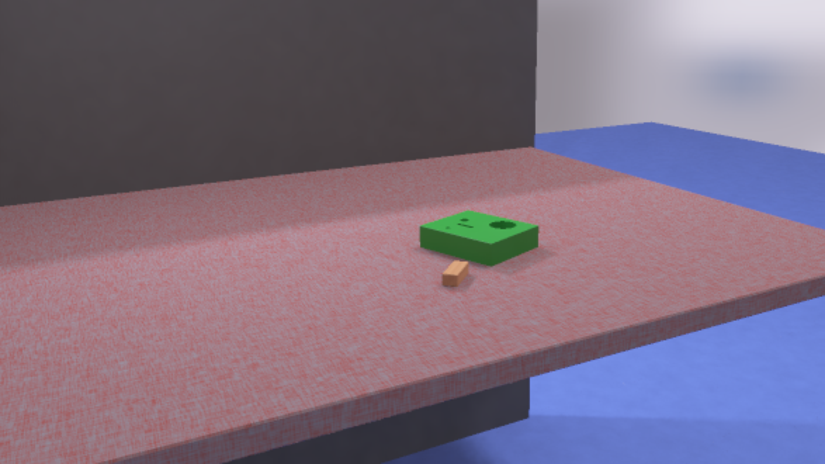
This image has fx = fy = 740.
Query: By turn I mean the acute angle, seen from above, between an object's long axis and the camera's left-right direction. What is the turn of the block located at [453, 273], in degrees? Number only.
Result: 70
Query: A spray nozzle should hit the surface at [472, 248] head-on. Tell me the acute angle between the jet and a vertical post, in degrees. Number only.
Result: 89
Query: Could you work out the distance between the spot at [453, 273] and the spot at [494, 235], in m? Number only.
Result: 0.119
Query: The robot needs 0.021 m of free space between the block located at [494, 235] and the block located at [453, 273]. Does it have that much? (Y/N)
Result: Y
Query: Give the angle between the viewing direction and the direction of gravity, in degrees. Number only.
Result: 73
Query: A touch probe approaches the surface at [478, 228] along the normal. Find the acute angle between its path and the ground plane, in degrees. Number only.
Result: 90
